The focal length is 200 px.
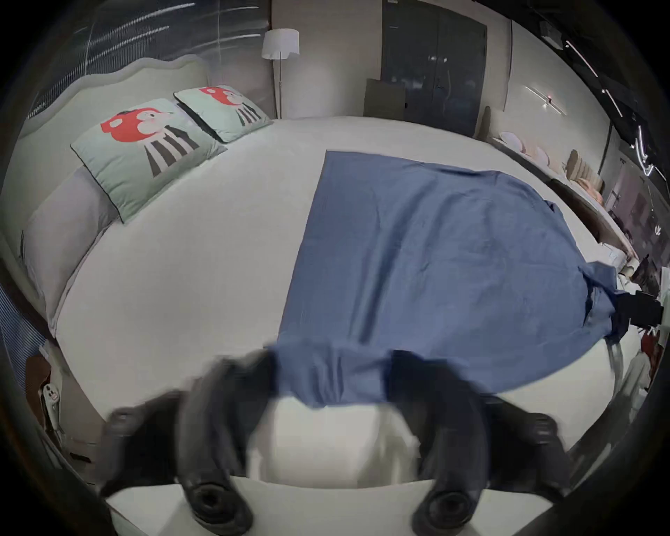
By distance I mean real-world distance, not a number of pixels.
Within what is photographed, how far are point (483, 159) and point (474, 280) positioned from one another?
705 millimetres

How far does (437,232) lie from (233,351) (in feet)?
0.831

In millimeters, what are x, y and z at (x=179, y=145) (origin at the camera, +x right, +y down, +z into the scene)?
(-425, -332, 359)

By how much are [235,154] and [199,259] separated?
1.474 ft

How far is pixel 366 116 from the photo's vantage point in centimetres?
148.6

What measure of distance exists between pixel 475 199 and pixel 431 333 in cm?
27.6

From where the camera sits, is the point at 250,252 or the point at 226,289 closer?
the point at 226,289

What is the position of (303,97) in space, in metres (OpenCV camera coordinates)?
(-0.405, -2.162, 1.890)

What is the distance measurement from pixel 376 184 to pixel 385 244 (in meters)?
0.144

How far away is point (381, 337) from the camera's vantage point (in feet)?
0.500

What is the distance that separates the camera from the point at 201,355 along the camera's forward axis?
0.134m

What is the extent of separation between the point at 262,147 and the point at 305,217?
434 mm

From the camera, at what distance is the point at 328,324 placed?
0.155 m

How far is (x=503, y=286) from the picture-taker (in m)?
0.170

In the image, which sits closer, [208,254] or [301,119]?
[208,254]

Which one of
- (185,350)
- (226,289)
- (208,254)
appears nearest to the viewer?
(185,350)

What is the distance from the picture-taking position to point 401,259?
0.197 meters

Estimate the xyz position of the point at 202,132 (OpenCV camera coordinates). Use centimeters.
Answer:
(-42.3, -43.2, 43.9)

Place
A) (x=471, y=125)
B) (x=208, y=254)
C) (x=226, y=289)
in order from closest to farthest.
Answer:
(x=226, y=289)
(x=208, y=254)
(x=471, y=125)

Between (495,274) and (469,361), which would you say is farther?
(495,274)

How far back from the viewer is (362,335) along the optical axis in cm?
15.0

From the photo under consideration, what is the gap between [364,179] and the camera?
0.316m

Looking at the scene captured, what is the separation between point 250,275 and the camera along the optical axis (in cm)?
18.6
